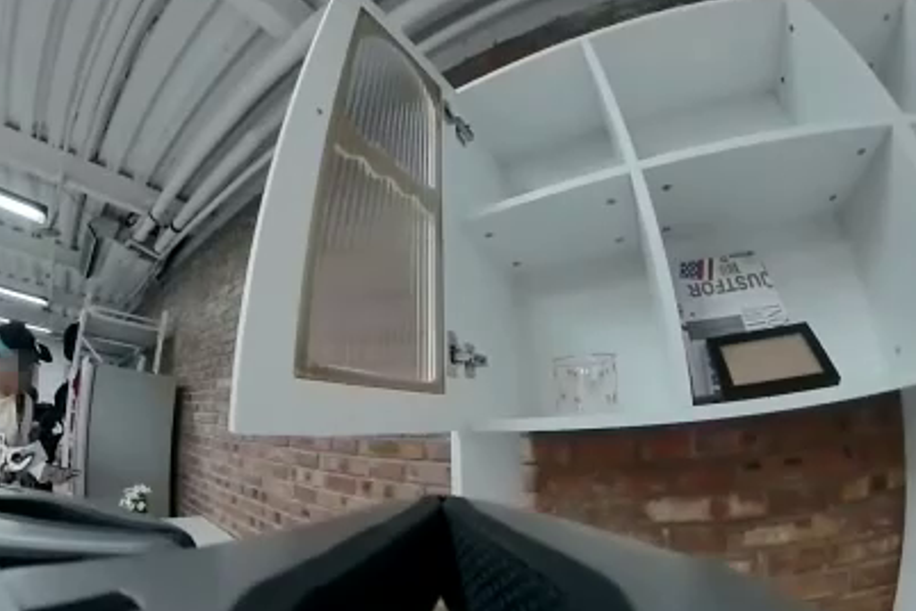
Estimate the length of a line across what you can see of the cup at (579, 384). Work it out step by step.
Actual size: about 11.8 cm
Edges: (552, 384), (616, 384)
Apparent size = 616 - 552 = 64 px
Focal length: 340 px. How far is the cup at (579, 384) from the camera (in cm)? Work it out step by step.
Distance = focal length * actual size / apparent size = 340 * 11.8 / 64 = 62.7 cm
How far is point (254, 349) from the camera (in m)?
0.240
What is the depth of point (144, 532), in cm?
9.1
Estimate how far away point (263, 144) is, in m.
1.493
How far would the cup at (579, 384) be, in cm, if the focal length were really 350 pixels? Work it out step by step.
Distance = focal length * actual size / apparent size = 350 * 11.8 / 64 = 64.5 cm
